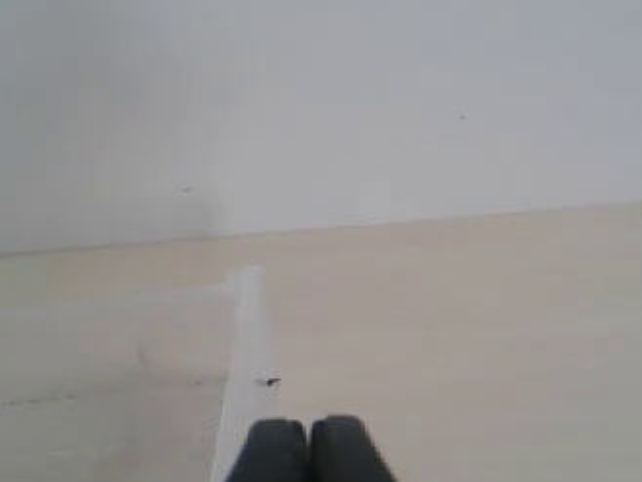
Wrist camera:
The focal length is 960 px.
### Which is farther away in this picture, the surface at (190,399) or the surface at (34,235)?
The surface at (34,235).

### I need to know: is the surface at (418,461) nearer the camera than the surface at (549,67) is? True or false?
True.

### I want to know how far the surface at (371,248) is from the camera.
26 inches.

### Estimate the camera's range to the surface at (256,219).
27 inches.

